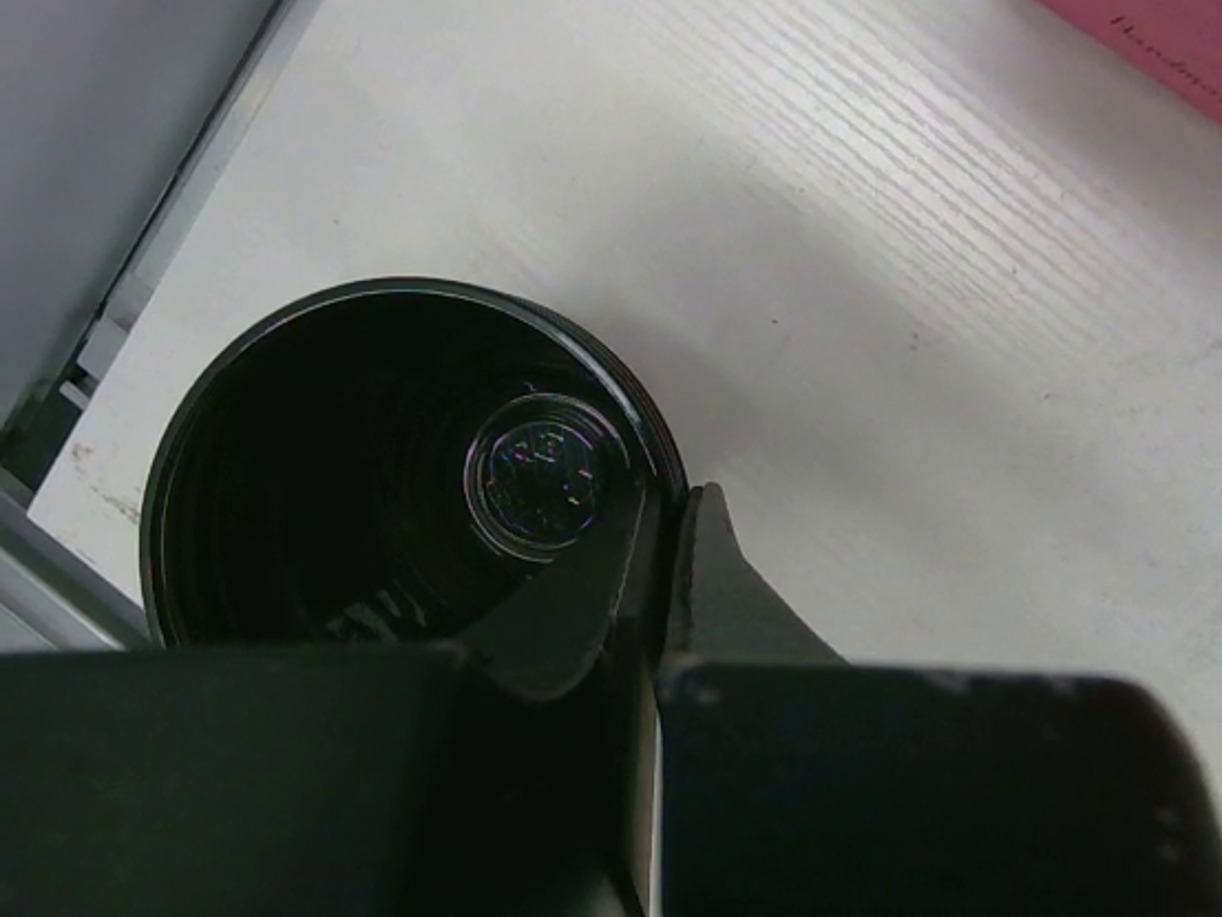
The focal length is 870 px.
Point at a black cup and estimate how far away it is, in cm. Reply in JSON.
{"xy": [401, 447], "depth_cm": 19.4}
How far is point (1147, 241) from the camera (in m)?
0.220
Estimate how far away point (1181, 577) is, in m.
0.237
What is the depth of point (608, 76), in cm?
23.2
